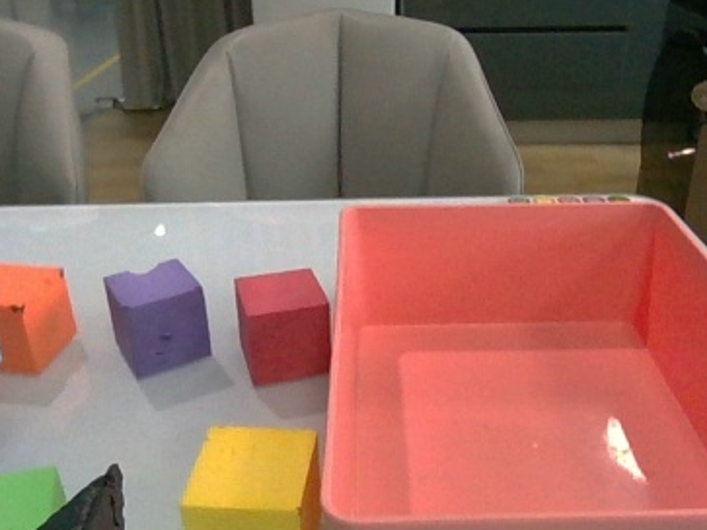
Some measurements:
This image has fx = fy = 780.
Input: How far away does the surface at 583,248 sit from the point where this was shot? Tell me briefly.
Output: It's about 59.7cm away.
Input: depth of the surface at 390,65
Tell me briefly.
Output: The surface at 390,65 sits about 104.1cm away.
Input: In this photo, does the surface at 347,69 lie less than 50cm from the point the shot was taken from? True or false?
Output: false
